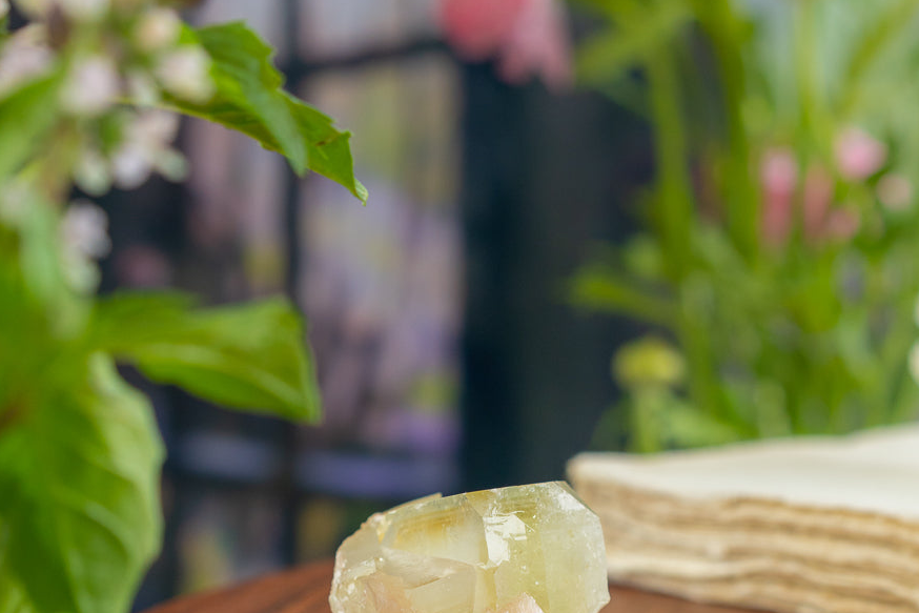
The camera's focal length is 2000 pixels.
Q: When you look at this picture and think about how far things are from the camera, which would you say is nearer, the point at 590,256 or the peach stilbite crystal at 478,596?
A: the peach stilbite crystal at 478,596
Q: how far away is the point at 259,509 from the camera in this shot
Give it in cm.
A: ~49.6 centimeters
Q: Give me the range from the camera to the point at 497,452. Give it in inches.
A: ~21.3 inches
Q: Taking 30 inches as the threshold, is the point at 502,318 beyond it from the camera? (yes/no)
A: no
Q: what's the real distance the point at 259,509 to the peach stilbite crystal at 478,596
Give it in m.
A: ~0.246 meters
